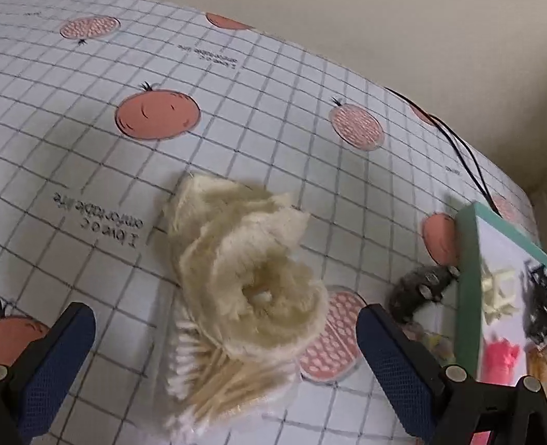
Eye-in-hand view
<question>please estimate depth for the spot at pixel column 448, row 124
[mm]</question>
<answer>466</answer>
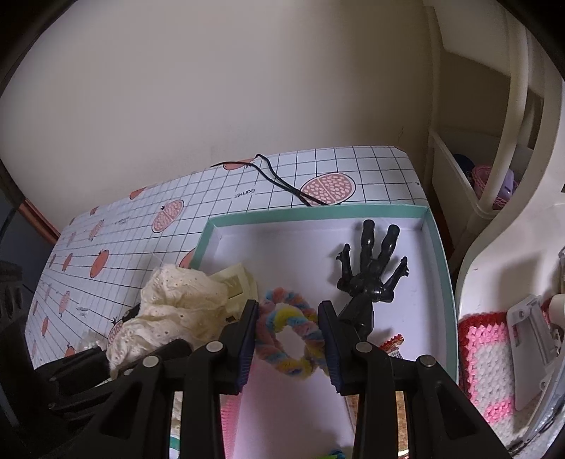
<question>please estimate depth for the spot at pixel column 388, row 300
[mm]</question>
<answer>144</answer>
